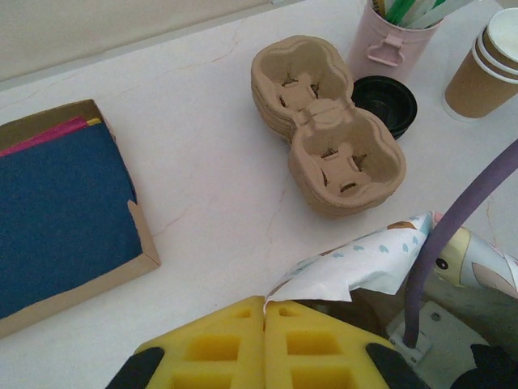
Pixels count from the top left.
Q: I need the depth offset of the cup carriers at x=328, y=130 relative to the white printed paper bag at x=356, y=263, please. Measure in inches.
A: Along the optical axis, the cup carriers at x=328, y=130 are offset behind the white printed paper bag at x=356, y=263 by 9.8 inches.
Q: I need the depth offset of the point at x=59, y=21 relative to the point at x=400, y=178, please. Measure in inches.
A: Along the optical axis, the point at x=59, y=21 is offset behind the point at x=400, y=178 by 4.8 inches.
Q: I need the depth offset of the point at x=231, y=15 relative to the point at x=103, y=278, please. Measure in inches.
A: Along the optical axis, the point at x=231, y=15 is offset behind the point at x=103, y=278 by 9.6 inches.
Q: What's the z-distance of the point at x=202, y=25 from the camera, in inches?
A: The image puts the point at x=202, y=25 at a depth of 20.5 inches.
Q: Between the point at x=137, y=61 and the point at x=291, y=82, which is nearer the lens?
A: From the camera's viewpoint, the closer of the point at x=291, y=82 and the point at x=137, y=61 is the point at x=291, y=82.
Q: What's the as-the-crow-flies distance from the cup carriers at x=328, y=130 to the point at x=202, y=25, in inches?
A: The Euclidean distance from the cup carriers at x=328, y=130 to the point at x=202, y=25 measures 12.7 inches.
Q: Not the pixel distance, the real one: how far is the point at x=59, y=21 from the white printed paper bag at x=356, y=263, in inches?
A: The actual distance between the point at x=59, y=21 and the white printed paper bag at x=356, y=263 is close to 20.9 inches.
